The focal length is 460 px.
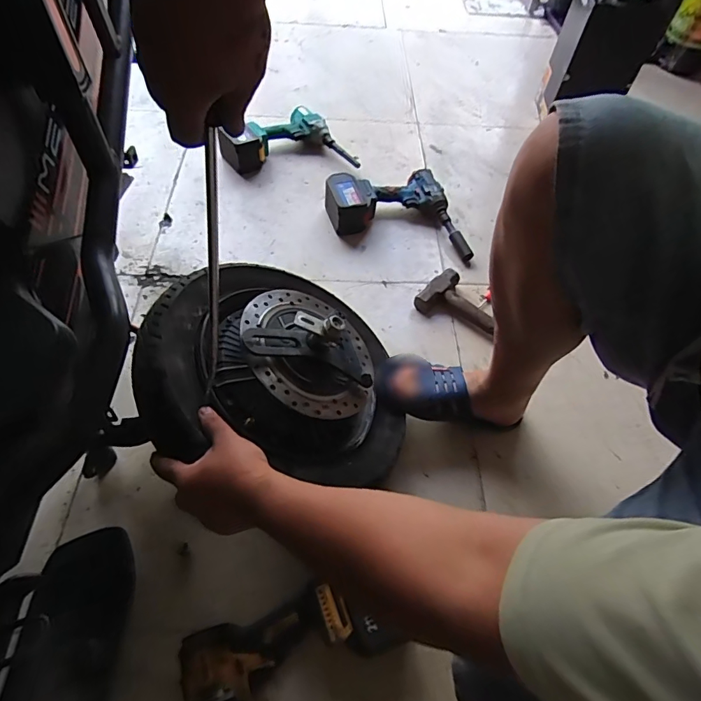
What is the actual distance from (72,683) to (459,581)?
1.674 feet

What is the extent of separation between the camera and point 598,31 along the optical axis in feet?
3.446

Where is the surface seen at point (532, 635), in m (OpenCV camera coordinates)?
(0.091, 0.143, 0.230)

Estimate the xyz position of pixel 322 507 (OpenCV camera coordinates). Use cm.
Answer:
(-2.2, 12.4, 36.2)

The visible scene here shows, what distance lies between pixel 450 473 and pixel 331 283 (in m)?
0.420

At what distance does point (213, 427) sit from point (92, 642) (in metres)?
0.313

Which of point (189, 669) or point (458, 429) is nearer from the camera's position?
point (189, 669)

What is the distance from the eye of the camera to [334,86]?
1.332 metres

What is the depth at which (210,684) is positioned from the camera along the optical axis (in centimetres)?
49.5

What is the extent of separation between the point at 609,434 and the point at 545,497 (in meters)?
0.162

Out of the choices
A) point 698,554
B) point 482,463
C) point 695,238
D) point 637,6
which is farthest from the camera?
point 637,6

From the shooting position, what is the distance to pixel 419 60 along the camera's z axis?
142.5 centimetres

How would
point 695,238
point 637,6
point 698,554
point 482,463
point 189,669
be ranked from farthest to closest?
point 637,6
point 482,463
point 189,669
point 695,238
point 698,554

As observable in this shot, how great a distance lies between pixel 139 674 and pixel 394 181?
0.964 metres

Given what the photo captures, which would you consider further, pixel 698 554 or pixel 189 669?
pixel 189 669

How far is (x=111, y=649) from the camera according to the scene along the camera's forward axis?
1.791ft

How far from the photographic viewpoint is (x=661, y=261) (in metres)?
0.369

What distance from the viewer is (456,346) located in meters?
0.818

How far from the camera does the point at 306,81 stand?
1.338m

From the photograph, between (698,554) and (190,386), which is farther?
(190,386)

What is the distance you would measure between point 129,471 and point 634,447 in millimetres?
780

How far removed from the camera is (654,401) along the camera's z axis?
1.508 ft

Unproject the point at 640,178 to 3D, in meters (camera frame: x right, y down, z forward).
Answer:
(0.219, -0.130, 0.347)
